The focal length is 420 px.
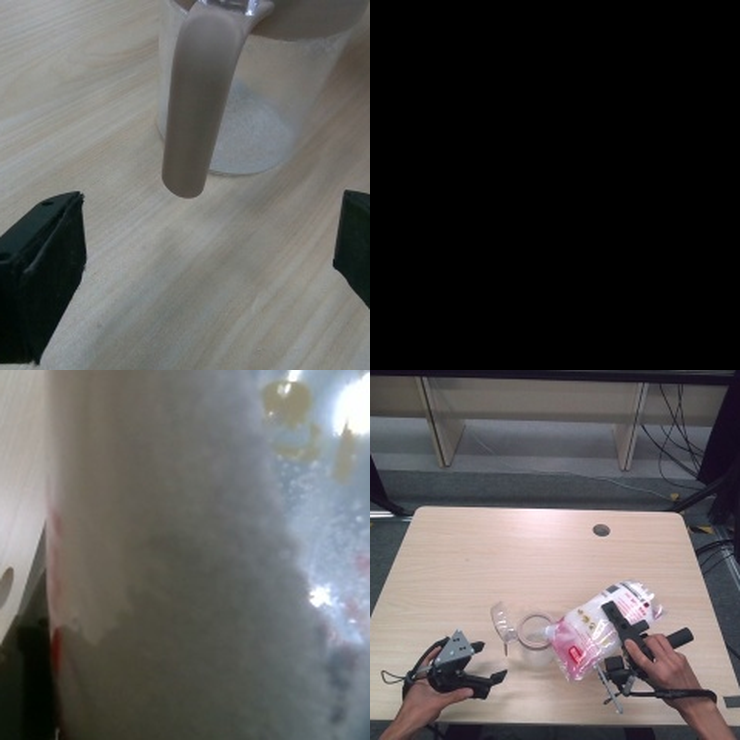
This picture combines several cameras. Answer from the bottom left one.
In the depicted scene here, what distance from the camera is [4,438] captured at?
13.80 inches

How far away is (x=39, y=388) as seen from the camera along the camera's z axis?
1.312 ft

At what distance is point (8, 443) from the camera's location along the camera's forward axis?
1.185 ft

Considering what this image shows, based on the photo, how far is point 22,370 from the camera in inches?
13.59

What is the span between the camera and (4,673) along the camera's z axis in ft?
0.215

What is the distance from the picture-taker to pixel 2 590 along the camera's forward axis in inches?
18.53
